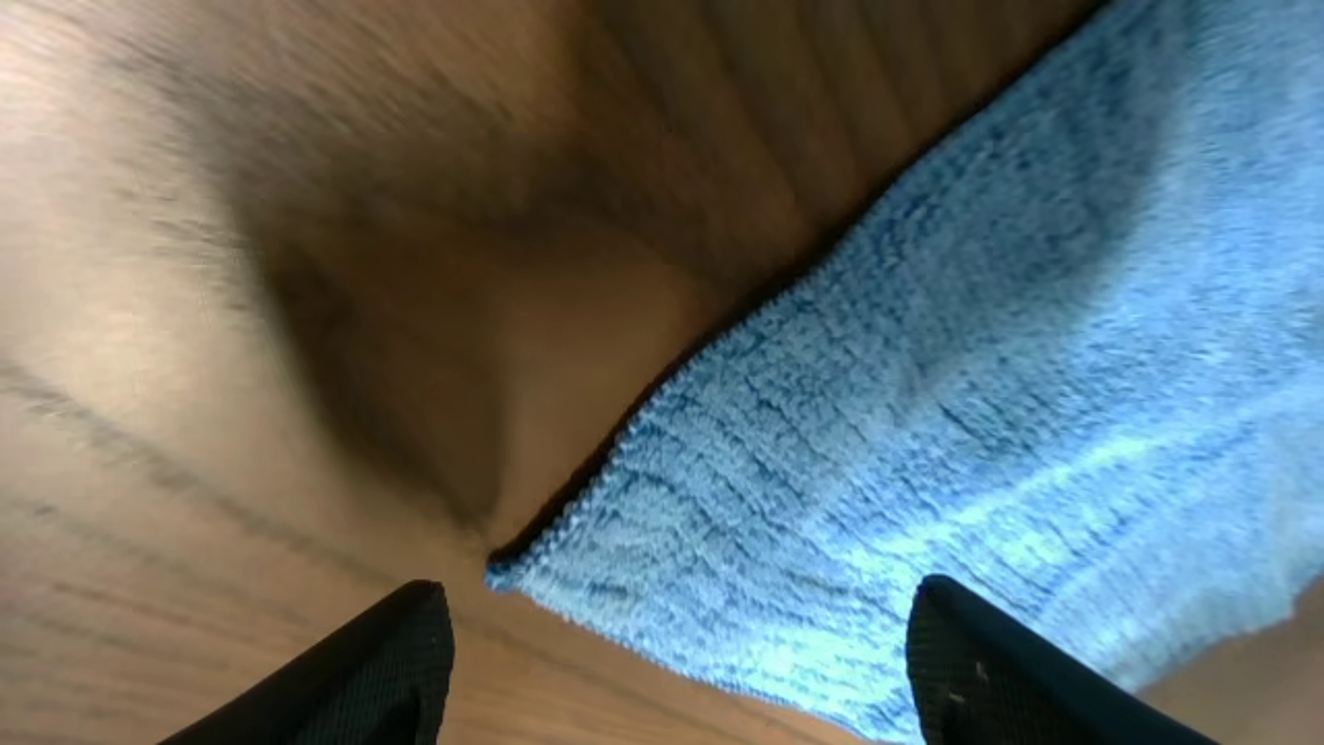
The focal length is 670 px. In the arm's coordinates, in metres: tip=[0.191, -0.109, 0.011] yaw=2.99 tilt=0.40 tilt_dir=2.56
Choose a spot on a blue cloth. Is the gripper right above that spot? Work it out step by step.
Blue cloth: pixel (1008, 410)
Going straight down, the gripper lands at: (611, 502)
Offset right in the picture ≈ 0.084 m
Offset up in the picture ≈ -0.002 m
Picture right, in the arm's axes = (cos(yaw), sin(yaw)) = (cos(2.99), sin(2.99)) = (-0.989, 0.151)
Picture up, in the arm's axes = (-sin(yaw), cos(yaw)) = (-0.151, -0.989)
Move = offset right × picture right + offset up × picture up = 0.084 × (-0.989, 0.151) + (-0.002) × (-0.151, -0.989) = (-0.083, 0.015) m
New position = tip + move = (0.191, -0.109) + (-0.083, 0.015) = (0.108, -0.094) m
Distance to move = √((-0.083)² + 0.015²) = 0.084 m
Lined up (within 0.02 m)? 0.084 ≥ 0.02, so no
